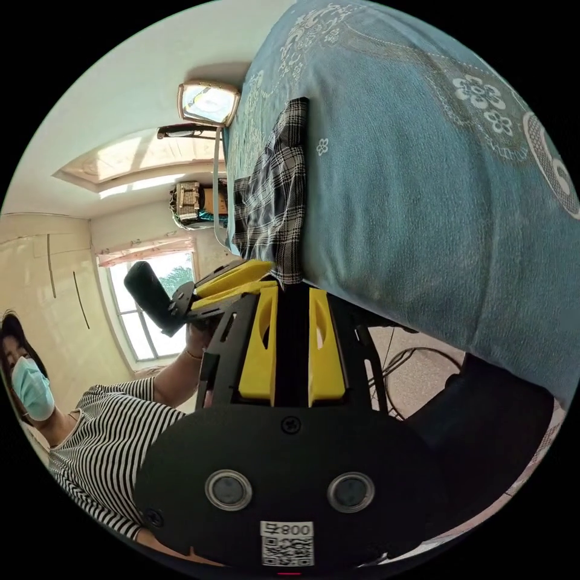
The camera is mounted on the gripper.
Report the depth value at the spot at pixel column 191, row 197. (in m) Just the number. 2.052
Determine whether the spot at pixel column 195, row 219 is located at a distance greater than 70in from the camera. Yes.
